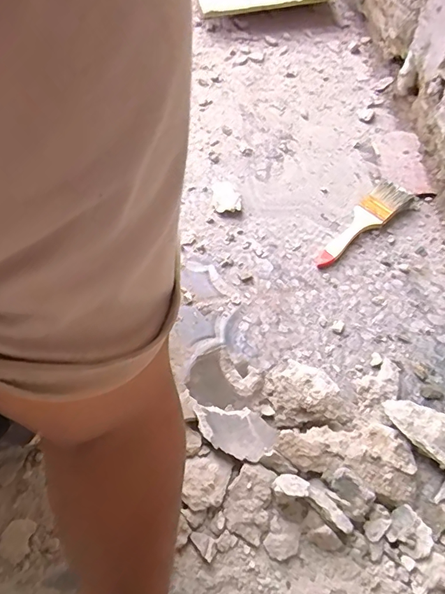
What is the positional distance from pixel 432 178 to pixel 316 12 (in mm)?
411

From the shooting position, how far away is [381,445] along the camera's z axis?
464 millimetres

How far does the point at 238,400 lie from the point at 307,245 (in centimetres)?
23.6

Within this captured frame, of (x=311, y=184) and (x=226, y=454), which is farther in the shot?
(x=311, y=184)

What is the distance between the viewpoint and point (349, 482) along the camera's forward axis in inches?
17.29

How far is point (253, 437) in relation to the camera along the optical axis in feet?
1.537

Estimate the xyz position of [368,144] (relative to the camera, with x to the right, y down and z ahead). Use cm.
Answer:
(21.4, -22.5, 69.3)

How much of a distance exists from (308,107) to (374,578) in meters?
0.635

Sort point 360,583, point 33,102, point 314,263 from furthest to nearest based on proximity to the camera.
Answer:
point 314,263
point 360,583
point 33,102

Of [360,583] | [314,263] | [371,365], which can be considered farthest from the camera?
[314,263]

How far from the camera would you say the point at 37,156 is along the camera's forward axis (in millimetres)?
105

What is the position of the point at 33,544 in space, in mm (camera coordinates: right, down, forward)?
(-187, 245, 427)

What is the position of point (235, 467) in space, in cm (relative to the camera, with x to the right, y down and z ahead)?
(1.3, 18.0, 47.0)

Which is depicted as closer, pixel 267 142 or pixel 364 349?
pixel 364 349

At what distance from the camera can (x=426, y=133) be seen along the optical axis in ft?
2.176

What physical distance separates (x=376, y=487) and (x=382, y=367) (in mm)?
137

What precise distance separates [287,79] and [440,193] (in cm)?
30.8

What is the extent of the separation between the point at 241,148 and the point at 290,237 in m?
0.168

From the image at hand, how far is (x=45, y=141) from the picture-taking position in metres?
0.104

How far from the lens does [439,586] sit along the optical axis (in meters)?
0.419

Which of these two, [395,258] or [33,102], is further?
[395,258]

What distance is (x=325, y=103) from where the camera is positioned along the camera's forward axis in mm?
732

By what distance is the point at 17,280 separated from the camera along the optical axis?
0.126 m
